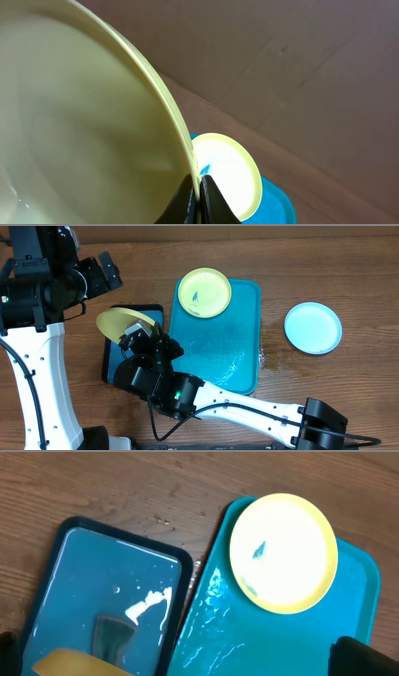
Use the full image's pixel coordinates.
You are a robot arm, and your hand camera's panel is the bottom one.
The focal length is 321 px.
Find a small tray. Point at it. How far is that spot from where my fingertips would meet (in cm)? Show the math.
Where the fingertips would meet: at (172, 650), depth: about 9.5 cm
Small tray: at (107, 596), depth: about 44.0 cm
Forward = object depth - fingertip depth = 44.0 - 9.5 = 34.5 cm
Right of the fingertips: about -9.4 cm
Down from the fingertips: about 4.7 cm
Distance = sqrt(forward^2 + right^2 + down^2) = sqrt(34.5^2 + (-9.4)^2 + 4.7^2) = 36.1 cm
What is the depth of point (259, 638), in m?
0.487
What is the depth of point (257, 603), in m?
0.484
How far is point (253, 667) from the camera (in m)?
0.477
